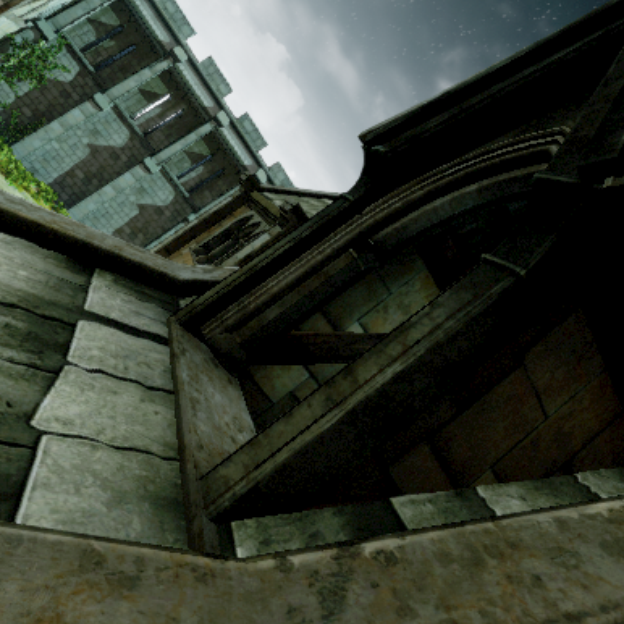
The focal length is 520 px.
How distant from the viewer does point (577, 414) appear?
2.99m

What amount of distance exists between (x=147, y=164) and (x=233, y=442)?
88.1ft

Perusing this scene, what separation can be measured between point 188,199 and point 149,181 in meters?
2.18

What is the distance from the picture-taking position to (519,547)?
2.21 meters

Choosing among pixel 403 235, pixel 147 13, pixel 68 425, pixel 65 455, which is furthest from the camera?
pixel 147 13

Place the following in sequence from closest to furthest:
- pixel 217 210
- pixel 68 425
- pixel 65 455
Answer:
pixel 65 455 < pixel 68 425 < pixel 217 210

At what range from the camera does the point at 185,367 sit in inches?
148

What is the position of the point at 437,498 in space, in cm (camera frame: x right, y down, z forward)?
(67, 96, 273)

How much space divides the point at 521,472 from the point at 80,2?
2911 cm

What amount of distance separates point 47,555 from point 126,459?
3.13ft

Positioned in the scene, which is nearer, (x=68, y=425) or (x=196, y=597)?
(x=196, y=597)

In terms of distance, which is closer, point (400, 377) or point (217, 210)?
point (400, 377)

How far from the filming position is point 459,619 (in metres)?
1.86

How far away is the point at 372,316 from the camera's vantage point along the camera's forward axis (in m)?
5.03

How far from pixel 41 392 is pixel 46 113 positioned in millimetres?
27682

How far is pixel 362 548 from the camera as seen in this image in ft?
6.97

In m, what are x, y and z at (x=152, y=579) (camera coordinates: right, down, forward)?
(-0.48, 0.82, 1.75)

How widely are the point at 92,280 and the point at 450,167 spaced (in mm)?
3219

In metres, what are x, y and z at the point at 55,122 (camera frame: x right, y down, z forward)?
(-12.23, -9.31, 25.65)

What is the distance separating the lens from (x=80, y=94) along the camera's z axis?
1026 inches

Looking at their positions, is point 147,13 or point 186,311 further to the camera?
point 147,13

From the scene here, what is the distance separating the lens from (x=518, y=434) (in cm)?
290

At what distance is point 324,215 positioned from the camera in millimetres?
4589
